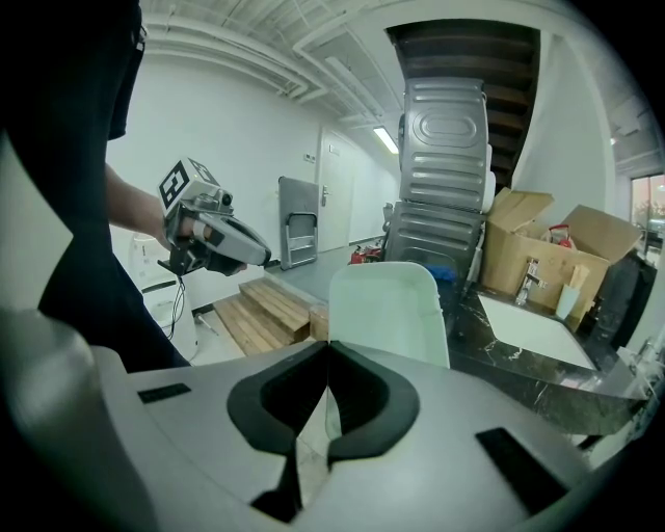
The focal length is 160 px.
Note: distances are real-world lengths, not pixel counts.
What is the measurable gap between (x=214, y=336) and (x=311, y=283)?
1117 mm

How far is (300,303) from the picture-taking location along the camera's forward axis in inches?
57.90

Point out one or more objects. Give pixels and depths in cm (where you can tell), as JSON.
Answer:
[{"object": "faucet", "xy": [533, 277]}, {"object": "black table", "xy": [520, 387]}, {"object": "white sink", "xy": [533, 330]}, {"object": "soap dish", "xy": [393, 301], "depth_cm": 11.7}]

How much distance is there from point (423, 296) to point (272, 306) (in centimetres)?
148.0

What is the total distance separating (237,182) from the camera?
4.709 ft

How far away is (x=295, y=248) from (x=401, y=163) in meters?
1.57

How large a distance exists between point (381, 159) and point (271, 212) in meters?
3.77

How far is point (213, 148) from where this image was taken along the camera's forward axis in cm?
112.3

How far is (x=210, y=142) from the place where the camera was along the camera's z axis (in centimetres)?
107.8

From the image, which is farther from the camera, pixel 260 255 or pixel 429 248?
pixel 429 248

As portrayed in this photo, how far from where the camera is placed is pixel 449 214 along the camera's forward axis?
731mm

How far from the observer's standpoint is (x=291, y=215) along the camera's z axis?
1831 mm

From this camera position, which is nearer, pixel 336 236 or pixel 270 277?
pixel 270 277

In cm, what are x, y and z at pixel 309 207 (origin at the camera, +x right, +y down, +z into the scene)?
(-32.3, -77.5, 208.1)

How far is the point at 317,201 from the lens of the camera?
2.19 metres

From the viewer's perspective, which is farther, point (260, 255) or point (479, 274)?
point (479, 274)

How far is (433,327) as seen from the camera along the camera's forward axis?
0.12 m

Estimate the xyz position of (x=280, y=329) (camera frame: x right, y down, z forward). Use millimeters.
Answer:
(-448, 566, 1247)
